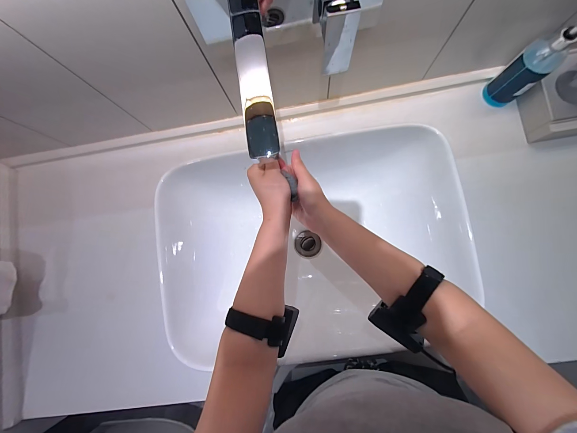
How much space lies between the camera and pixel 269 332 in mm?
328

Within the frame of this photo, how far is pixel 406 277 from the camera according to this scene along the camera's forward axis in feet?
1.01

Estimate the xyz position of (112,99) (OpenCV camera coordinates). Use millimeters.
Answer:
(-316, -211, 475)

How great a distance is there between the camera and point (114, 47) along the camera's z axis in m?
0.42

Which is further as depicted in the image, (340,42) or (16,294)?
(16,294)

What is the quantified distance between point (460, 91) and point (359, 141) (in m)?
0.30

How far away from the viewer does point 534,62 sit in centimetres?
47.4

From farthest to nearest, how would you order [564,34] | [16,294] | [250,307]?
[16,294], [564,34], [250,307]

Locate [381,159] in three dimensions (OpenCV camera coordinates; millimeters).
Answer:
(178, -109, 504)

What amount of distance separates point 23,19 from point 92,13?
0.290 feet

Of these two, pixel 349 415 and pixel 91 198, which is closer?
pixel 349 415

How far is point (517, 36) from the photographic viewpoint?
1.647 ft

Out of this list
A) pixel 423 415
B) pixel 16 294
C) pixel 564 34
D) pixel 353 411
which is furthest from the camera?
pixel 16 294

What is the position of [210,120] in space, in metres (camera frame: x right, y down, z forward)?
(-0.178, -0.217, 0.598)

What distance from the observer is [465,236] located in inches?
17.31

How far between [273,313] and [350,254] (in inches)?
4.97

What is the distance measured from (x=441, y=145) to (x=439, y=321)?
29.8cm

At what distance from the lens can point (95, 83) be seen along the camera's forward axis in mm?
436

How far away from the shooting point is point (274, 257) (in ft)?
1.19

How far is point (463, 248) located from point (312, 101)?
41.8 cm

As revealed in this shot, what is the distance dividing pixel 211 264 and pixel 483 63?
72.3 cm

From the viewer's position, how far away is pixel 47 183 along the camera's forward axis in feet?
2.29

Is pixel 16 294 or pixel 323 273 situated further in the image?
pixel 16 294
